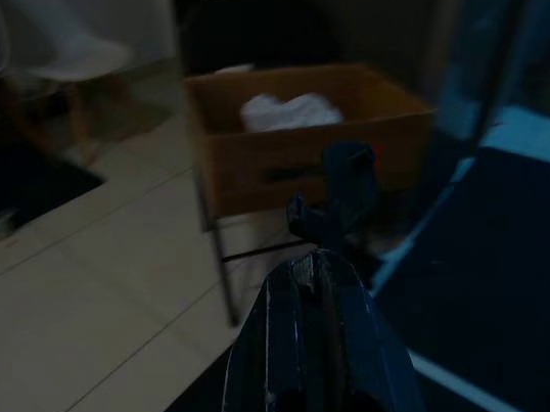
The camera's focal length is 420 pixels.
Which would the camera see as farther away: pixel (344, 286) or pixel (499, 387)? Answer: pixel (499, 387)
Could you estimate how far pixel (119, 361) is from the camera? A rough figure will do. Answer: about 99 cm
What distance separates pixel (225, 109) from the camera? A rough figure will do. Answer: about 97 cm
Tell me the distance from the viewpoint to pixel (141, 337). A rough figure will do. Answer: about 104 cm
